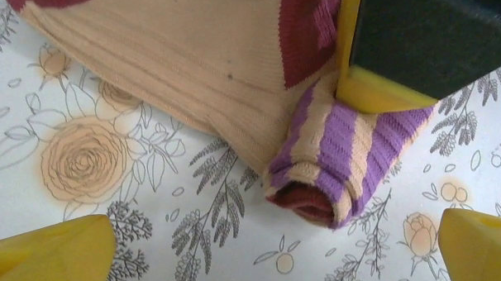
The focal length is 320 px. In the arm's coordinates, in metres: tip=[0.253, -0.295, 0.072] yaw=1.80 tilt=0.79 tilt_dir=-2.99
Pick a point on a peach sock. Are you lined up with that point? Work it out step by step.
Peach sock: pixel (173, 45)
Spot straight below the gripper: (264, 226)
Gap right in the image ≈ -0.045 m
Gap up in the image ≈ 0.085 m
Image right, in the arm's axes = (cos(yaw), sin(yaw)) = (cos(1.80), sin(1.80)) = (-0.227, 0.974)
Image up, in the arm's axes = (-sin(yaw), cos(yaw)) = (-0.974, -0.227)
Move = gap right · image right + gap up · image up = -0.045 · (-0.227, 0.974) + 0.085 · (-0.974, -0.227) = (-0.073, -0.063) m
Goal = tip + move = (0.253, -0.295) + (-0.073, -0.063) = (0.180, -0.358) m
Length of the move = √((-0.073)² + (-0.063)²) = 0.096 m
Lined up (within 0.02 m)? 0.096 ≥ 0.02, so no
